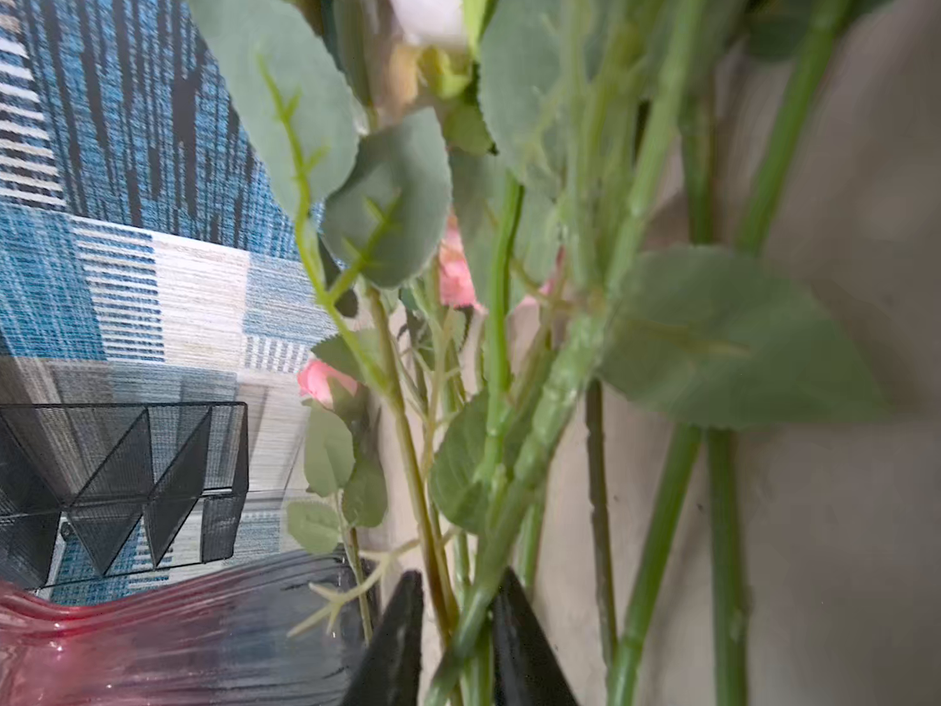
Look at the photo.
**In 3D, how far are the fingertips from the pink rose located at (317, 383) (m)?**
0.279

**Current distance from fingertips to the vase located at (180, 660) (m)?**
0.241

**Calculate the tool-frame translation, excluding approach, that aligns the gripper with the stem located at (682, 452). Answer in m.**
right by 0.055, then up by 0.021

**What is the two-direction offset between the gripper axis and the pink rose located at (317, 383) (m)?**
left by 0.109, then down by 0.092

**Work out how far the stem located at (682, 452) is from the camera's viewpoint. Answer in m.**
0.103

